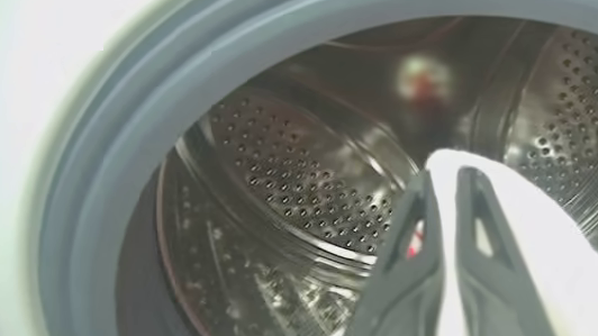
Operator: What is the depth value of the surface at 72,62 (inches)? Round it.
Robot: Around 8 inches.
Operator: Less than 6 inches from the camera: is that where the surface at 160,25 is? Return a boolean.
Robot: false
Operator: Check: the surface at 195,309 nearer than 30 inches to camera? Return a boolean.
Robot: true
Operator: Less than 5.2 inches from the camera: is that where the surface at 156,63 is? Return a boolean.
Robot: false
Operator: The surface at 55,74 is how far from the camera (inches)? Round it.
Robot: It's roughly 8 inches from the lens.
